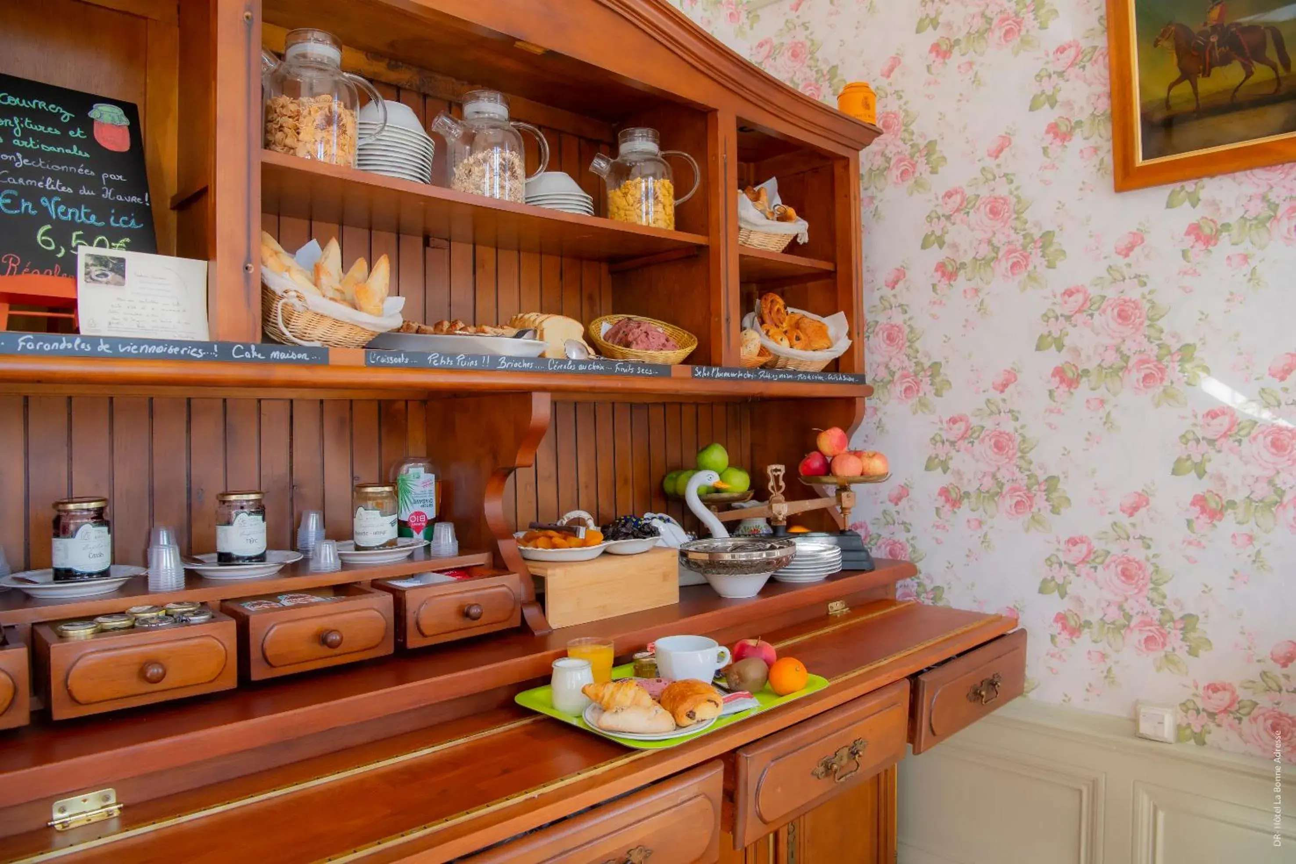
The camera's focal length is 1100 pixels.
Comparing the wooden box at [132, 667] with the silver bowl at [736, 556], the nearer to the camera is the wooden box.
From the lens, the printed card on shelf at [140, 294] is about 4.1 ft away.
